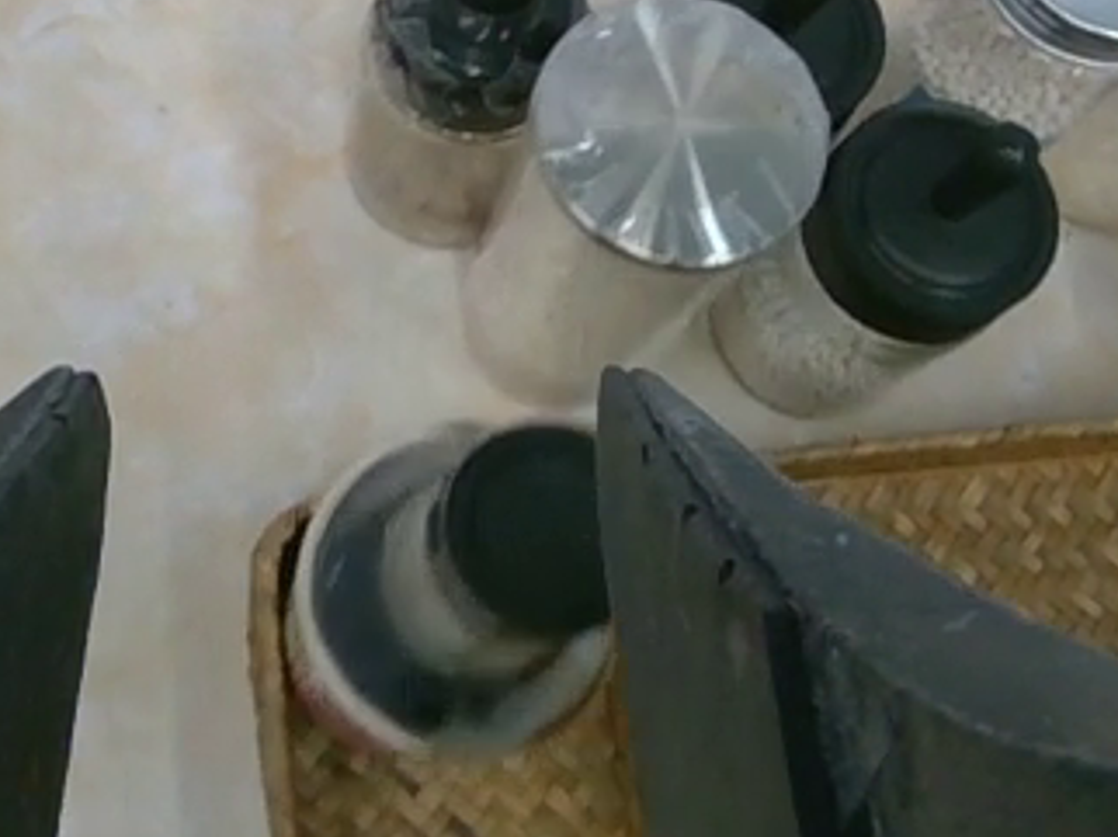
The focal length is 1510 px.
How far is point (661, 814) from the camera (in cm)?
11.8
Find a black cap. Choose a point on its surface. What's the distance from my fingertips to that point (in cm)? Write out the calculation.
Where the fingertips would meet: at (347, 405), depth ≈ 14.9 cm
Black cap: at (932, 227), depth ≈ 38.8 cm
Ahead = object depth − fingertip depth = 38.8 − 14.9 = 23.9 cm
Right of the fingertips ≈ 15.2 cm
Down from the fingertips ≈ -1.5 cm
Total distance = √(ahead² + right² + down²) = √(23.9² + 15.2² + (-1.5)²) = 28.4 cm
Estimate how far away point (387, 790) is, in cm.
43.5
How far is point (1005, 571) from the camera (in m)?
0.468
